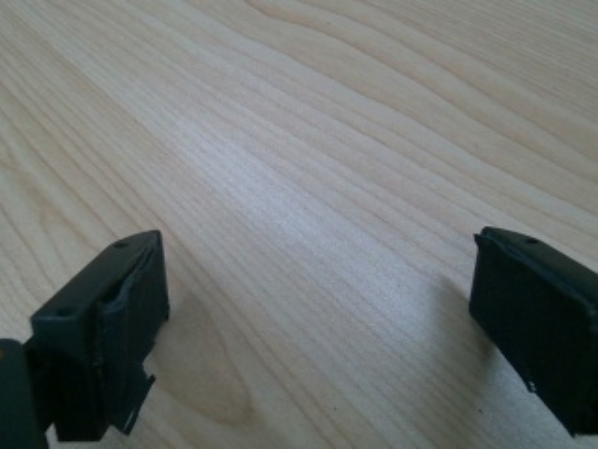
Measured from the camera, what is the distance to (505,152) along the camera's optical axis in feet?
0.43

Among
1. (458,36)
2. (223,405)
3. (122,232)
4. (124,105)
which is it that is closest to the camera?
(223,405)

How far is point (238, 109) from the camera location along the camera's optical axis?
13.5 cm

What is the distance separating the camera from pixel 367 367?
0.10 m

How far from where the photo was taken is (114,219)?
115 millimetres

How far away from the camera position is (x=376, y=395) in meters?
0.10

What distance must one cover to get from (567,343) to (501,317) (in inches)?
0.61

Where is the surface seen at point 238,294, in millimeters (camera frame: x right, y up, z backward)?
(-16, -18, -105)

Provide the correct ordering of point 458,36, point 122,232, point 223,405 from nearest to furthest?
point 223,405 < point 122,232 < point 458,36

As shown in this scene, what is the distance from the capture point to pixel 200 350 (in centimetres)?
9.8

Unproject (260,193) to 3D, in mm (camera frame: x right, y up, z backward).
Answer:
(-11, 9, -120)

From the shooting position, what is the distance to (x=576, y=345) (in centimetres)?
6.3

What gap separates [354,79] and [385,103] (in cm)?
1.5

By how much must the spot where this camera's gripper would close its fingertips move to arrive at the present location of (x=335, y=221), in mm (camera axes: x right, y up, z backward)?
(5, 7, -3)

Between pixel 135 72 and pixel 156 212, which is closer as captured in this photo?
pixel 156 212

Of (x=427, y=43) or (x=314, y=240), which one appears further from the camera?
(x=427, y=43)

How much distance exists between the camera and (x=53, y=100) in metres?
0.14

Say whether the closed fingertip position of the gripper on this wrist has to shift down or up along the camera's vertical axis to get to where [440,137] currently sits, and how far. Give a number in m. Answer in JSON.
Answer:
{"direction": "up", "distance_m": 0.034}

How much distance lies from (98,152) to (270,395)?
9.0cm

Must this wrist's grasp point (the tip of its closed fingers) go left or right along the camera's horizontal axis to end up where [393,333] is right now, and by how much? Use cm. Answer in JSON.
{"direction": "right", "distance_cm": 1.8}

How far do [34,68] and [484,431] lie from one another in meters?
0.18

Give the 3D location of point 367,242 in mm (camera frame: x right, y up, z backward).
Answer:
(19, -5, -113)

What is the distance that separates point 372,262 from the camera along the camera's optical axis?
11.1cm

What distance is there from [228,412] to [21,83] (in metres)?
0.13

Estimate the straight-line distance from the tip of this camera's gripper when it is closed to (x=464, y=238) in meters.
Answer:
0.04

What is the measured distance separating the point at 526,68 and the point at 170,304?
14.5cm

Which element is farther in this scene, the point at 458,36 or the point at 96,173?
the point at 458,36
